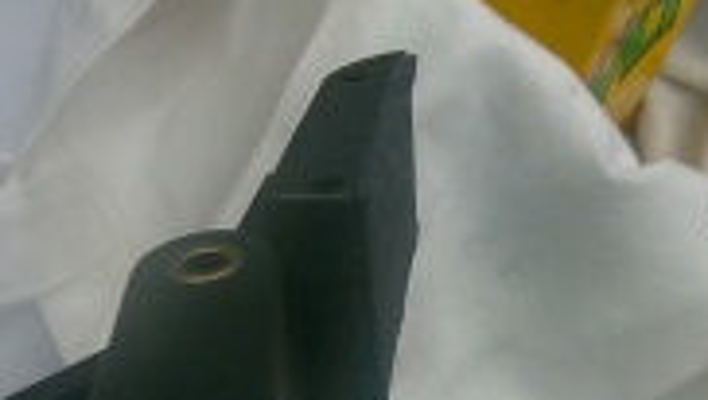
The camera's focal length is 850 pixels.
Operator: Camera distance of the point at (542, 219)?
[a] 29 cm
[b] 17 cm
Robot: [b] 17 cm
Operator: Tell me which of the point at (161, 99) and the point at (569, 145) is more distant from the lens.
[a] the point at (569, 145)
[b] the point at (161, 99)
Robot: [b] the point at (161, 99)
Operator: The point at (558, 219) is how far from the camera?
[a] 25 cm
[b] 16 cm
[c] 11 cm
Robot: [b] 16 cm
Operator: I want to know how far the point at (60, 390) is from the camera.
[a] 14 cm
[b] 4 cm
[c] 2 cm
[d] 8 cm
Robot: [d] 8 cm
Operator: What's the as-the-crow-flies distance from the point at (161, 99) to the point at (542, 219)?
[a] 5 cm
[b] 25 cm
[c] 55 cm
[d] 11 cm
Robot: [d] 11 cm
